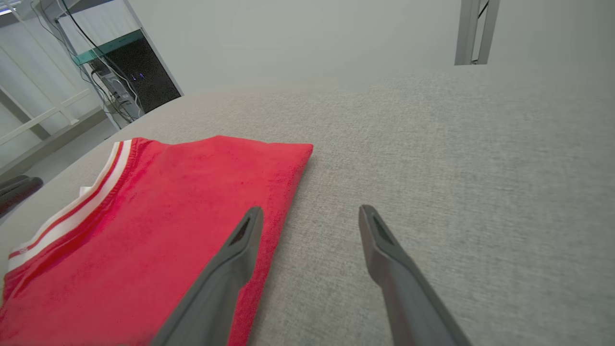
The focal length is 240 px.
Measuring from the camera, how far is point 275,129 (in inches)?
10.16

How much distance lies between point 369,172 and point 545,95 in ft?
0.552

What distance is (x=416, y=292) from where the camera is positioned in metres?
0.066

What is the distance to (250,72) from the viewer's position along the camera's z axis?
76.2 centimetres

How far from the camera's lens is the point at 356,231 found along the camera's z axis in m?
0.140

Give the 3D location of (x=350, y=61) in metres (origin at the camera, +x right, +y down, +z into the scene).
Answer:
(0.115, -0.339, 0.615)

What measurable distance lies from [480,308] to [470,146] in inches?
4.40

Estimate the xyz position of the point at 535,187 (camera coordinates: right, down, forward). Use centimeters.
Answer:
(13.0, -0.2, 13.0)

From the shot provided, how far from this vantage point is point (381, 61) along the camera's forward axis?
585 millimetres

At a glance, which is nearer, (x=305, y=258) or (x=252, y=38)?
(x=305, y=258)

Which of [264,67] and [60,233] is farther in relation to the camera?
[264,67]

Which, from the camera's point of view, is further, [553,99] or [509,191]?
[553,99]

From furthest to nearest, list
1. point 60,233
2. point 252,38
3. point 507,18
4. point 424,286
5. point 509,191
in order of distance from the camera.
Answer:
1. point 252,38
2. point 507,18
3. point 60,233
4. point 509,191
5. point 424,286

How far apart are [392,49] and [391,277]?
0.630m

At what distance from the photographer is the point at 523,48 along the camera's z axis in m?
0.457

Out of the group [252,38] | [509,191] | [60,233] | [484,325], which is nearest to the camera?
[484,325]

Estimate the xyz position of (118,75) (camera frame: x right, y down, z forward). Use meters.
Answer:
(-0.993, -0.613, 1.216)

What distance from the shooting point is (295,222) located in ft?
0.514

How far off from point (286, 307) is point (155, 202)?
123 mm

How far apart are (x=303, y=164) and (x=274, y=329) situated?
0.354ft

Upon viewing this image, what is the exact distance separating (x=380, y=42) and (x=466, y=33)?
0.178m

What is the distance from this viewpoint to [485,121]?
179 millimetres

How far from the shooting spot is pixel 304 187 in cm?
17.7
